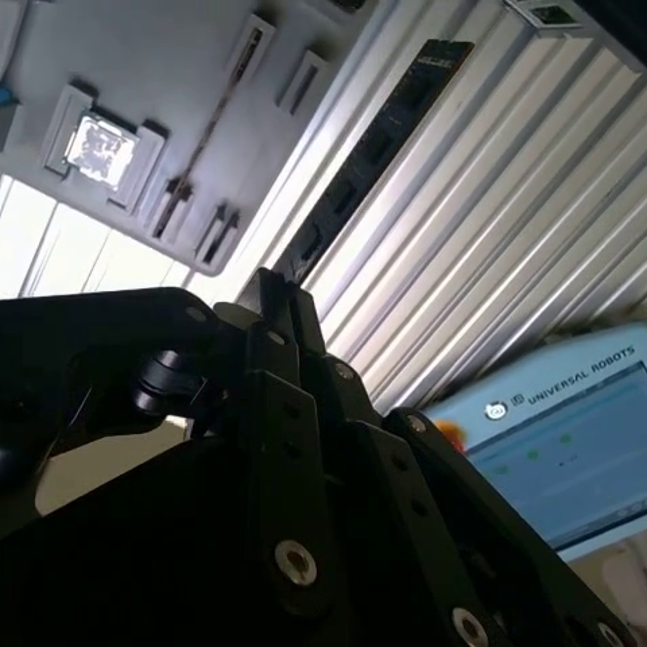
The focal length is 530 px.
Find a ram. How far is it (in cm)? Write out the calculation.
Location: (368, 162)
Edges: (285, 273), (451, 42)
Size in the image = √((451 - 285)² + (273 - 42)²) = 284 px
Physical size ≈ 7.8 cm
Depth = focal length × physical size / size in the image = 530 × 7.8 / 284 = 14.6 cm
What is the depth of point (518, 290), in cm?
39.2
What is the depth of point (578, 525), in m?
0.466
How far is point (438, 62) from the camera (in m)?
0.144
